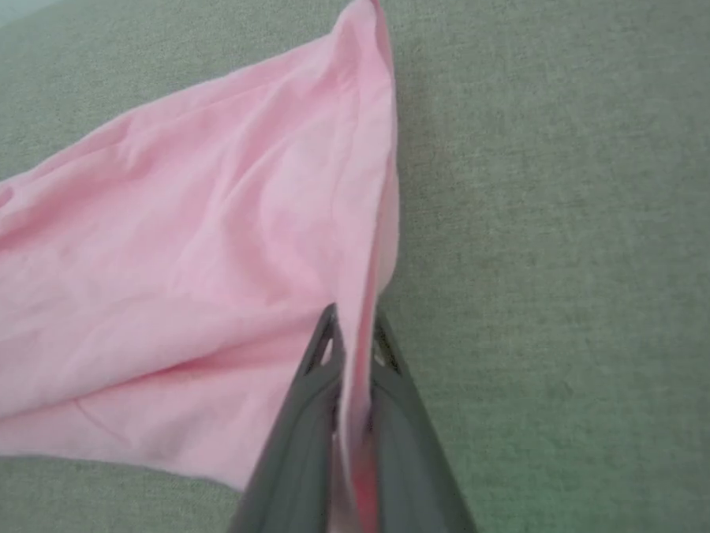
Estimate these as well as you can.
Compared with the spot at (x=117, y=447), is the spot at (x=462, y=429) farther from the camera? (yes/no)
No
i need the depth for the spot at (x=199, y=258)
Use centimeters. Just the number.
13.6
The spot at (x=117, y=447) to the spot at (x=46, y=427), how far, in centimeters? Just the number.
3.5
